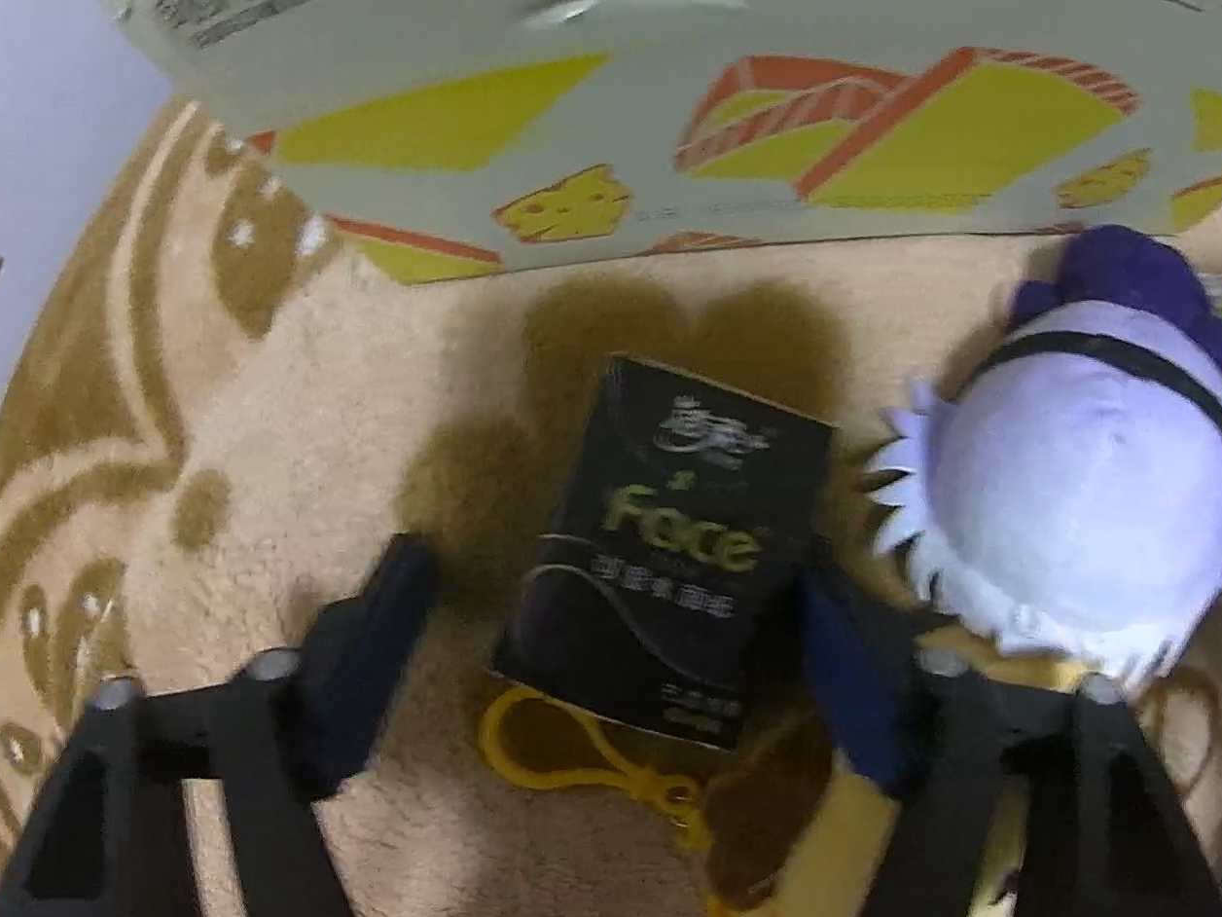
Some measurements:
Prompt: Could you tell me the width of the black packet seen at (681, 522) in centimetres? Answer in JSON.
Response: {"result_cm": 4.3}

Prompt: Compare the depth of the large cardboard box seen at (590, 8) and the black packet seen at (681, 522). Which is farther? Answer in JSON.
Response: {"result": "black packet"}

